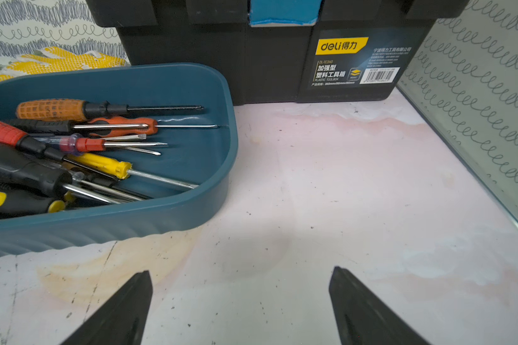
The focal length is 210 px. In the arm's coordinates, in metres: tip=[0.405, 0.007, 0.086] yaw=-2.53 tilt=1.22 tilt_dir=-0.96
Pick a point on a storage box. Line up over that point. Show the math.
Storage box: at (135, 225)
Going straight down, the gripper lands at: (238, 316)
Gap right in the image ≈ -0.075 m
Gap up in the image ≈ 0.046 m
Image right, in the arm's axes = (cos(yaw), sin(yaw)) = (cos(-2.53), sin(-2.53)) = (-0.819, -0.574)
Image up, in the arm's axes = (-sin(yaw), cos(yaw)) = (0.574, -0.819)
Move = gap right × image right + gap up × image up = -0.075 × (-0.819, -0.574) + 0.046 × (0.574, -0.819) = (0.088, 0.005) m
Target = tip + move = (0.405, 0.007) + (0.088, 0.005) = (0.493, 0.012) m
Distance to move = √(0.088² + 0.005²) = 0.088 m
Lined up before moving (within 0.02 m)? 0.088 ≥ 0.02, so no
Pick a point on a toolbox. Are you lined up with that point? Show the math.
Toolbox: at (266, 57)
Going straight down, the gripper lands at: (238, 316)
Gap right in the image ≈ 0.028 m
Gap up in the image ≈ 0.215 m
Image right, in the arm's axes = (cos(yaw), sin(yaw)) = (cos(-2.53), sin(-2.53)) = (-0.819, -0.574)
Image up, in the arm's axes = (-sin(yaw), cos(yaw)) = (0.574, -0.819)
Move = gap right × image right + gap up × image up = 0.028 × (-0.819, -0.574) + 0.215 × (0.574, -0.819) = (0.100, -0.192) m
Target = tip + move = (0.405, 0.007) + (0.100, -0.192) = (0.505, -0.185) m
Distance to move = √(0.100² + (-0.192)²) = 0.216 m
Lined up (within 0.02 m)? 0.216 ≥ 0.02, so no
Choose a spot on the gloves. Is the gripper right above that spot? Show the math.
Gloves: at (62, 62)
Going straight down, the gripper lands at: (238, 316)
Gap right in the image ≈ -0.275 m
Gap up in the image ≈ 0.298 m
Image right, in the arm's axes = (cos(yaw), sin(yaw)) = (cos(-2.53), sin(-2.53)) = (-0.819, -0.574)
Image up, in the arm's axes = (-sin(yaw), cos(yaw)) = (0.574, -0.819)
Move = gap right × image right + gap up × image up = -0.275 × (-0.819, -0.574) + 0.298 × (0.574, -0.819) = (0.396, -0.086) m
Target = tip + move = (0.405, 0.007) + (0.396, -0.086) = (0.801, -0.079) m
Distance to move = √(0.396² + (-0.086)²) = 0.405 m
Lined up (within 0.02 m)? 0.405 ≥ 0.02, so no
